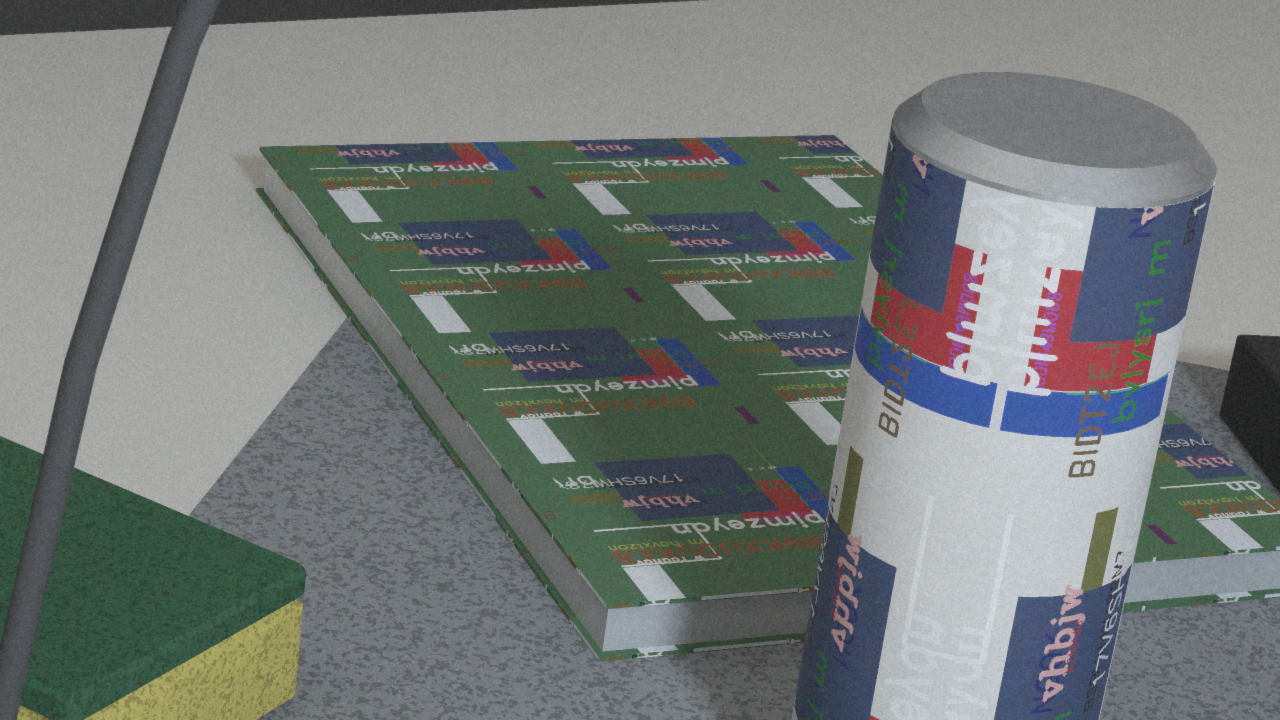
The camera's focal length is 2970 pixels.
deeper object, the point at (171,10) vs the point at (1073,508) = point at (171,10)
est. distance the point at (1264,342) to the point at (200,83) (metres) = 0.32
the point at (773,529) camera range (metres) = 0.60
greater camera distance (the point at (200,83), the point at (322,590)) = point at (200,83)
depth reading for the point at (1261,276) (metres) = 0.81
